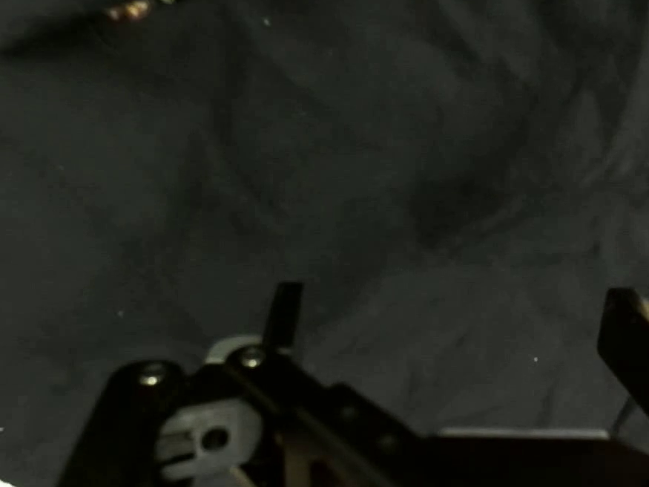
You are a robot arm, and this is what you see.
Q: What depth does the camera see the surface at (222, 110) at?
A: That's 172 mm.
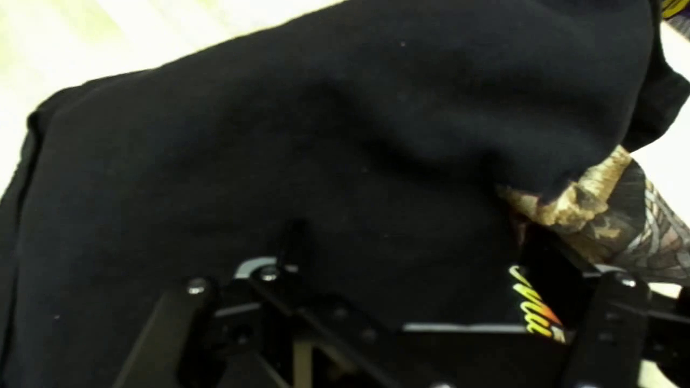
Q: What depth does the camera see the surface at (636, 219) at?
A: That's 135 mm.
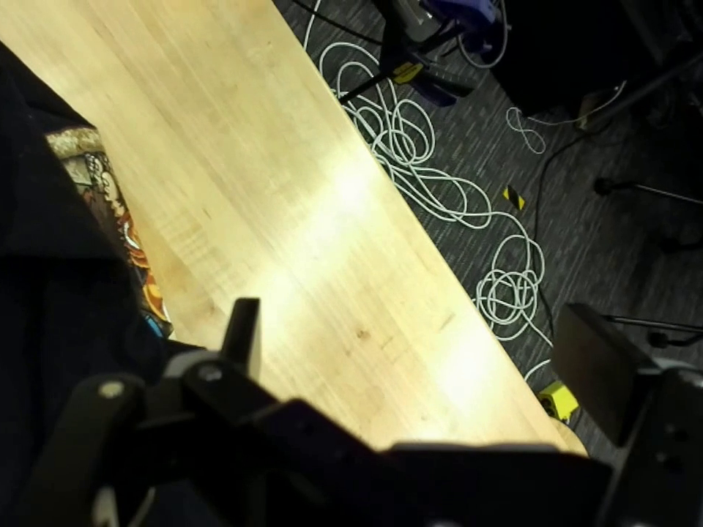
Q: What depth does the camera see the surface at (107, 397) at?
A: That's 98 mm.
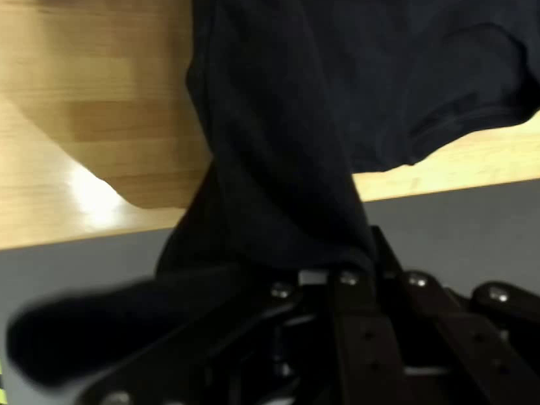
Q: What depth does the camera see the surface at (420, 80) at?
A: That's 386 mm.
